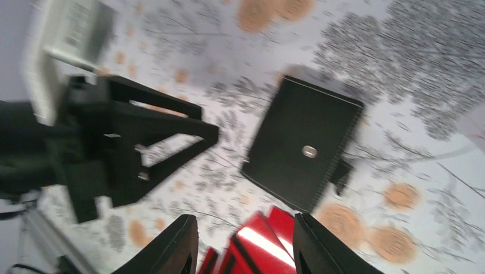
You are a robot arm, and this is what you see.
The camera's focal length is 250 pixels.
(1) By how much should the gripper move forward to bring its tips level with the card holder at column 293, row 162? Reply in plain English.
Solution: Depth-wise, along the approach, the card holder at column 293, row 162 lies in front of the fingers by 114 millimeters.
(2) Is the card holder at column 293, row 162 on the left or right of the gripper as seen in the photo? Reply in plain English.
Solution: To grasp the card holder at column 293, row 162, the jaws have to slide right.
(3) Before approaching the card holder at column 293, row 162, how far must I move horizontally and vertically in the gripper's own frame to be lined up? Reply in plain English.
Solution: In the gripper's own frame, pointing the fingers straight at the card holder at column 293, row 162 calls for a shift of 39 millimeters right and 39 millimeters down.
